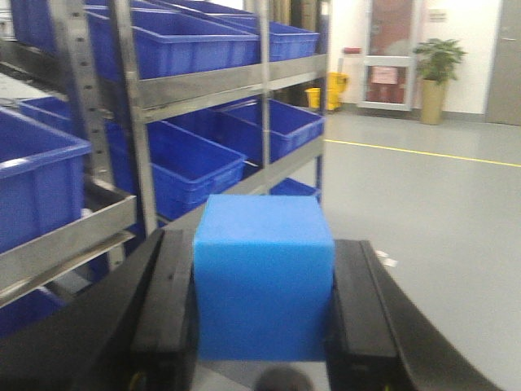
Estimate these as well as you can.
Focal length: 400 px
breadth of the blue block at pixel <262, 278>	3.3 cm.
